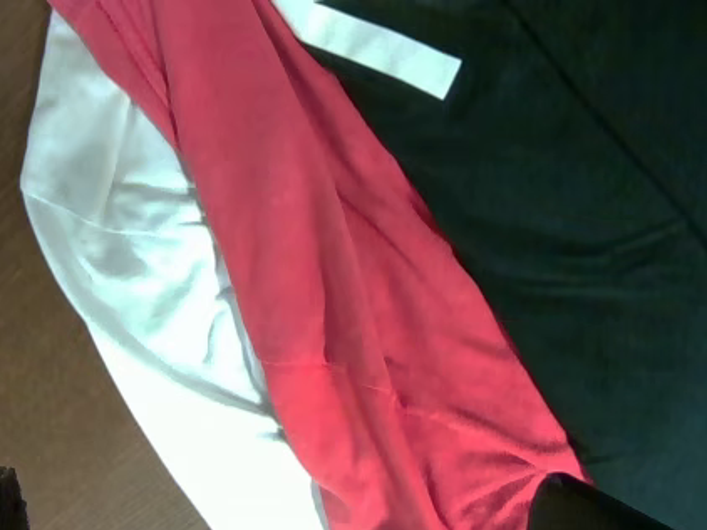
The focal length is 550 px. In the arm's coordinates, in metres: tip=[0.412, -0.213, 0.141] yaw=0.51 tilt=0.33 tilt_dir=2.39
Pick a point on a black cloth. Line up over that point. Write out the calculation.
Black cloth: pixel (607, 161)
Spot straight below the gripper: (311, 348)
Error right in the picture ≈ 0.108 m
Error up in the picture ≈ 0.074 m
Picture right, in the arm's axes = (cos(yaw), sin(yaw)) = (cos(0.51), sin(0.51)) = (0.873, 0.488)
Picture up, in the arm's axes = (-sin(yaw), cos(yaw)) = (-0.488, 0.873)
Move = error right * picture right + error up * picture up = 0.108 * (0.873, 0.488) + 0.074 * (-0.488, 0.873) = (0.058, 0.117) m
New position = tip + move = (0.412, -0.213) + (0.058, 0.117) = (0.470, -0.096) m
Distance to move = sqrt(0.058^2 + 0.117^2) = 0.131 m
Lined up before the move (within 0.02 m)? 0.131 >= 0.02, so no
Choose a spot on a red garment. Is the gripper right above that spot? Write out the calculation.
Red garment: pixel (424, 435)
Spot straight below the gripper: (311, 348)
Error right in the picture ≈ 0.047 m
Error up in the picture ≈ -0.037 m
Picture right, in the arm's axes = (cos(yaw), sin(yaw)) = (cos(0.51), sin(0.51)) = (0.873, 0.488)
Picture up, in the arm's axes = (-sin(yaw), cos(yaw)) = (-0.488, 0.873)
Move = error right * picture right + error up * picture up = 0.047 * (0.873, 0.488) + (-0.037) * (-0.488, 0.873) = (0.059, -0.009) m
New position = tip + move = (0.412, -0.213) + (0.059, -0.009) = (0.471, -0.222) m
Distance to move = sqrt(0.059^2 + (-0.009)^2) = 0.060 m
Lined up (within 0.02 m)? 0.060 >= 0.02, so no
